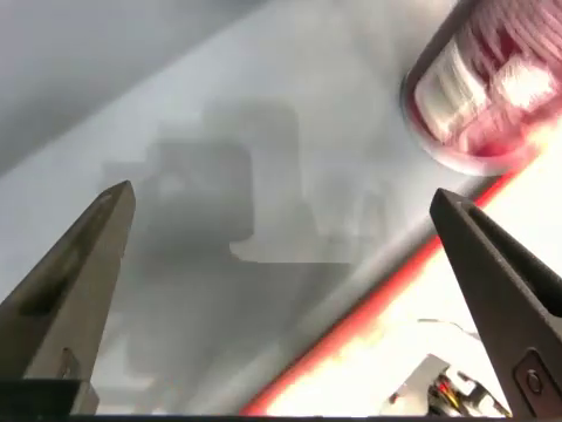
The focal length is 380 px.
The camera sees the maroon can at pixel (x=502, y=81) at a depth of 0.136 m.
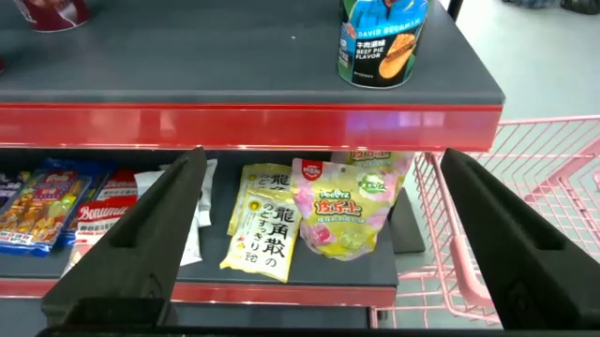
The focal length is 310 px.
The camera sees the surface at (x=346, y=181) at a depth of 0.501 m.
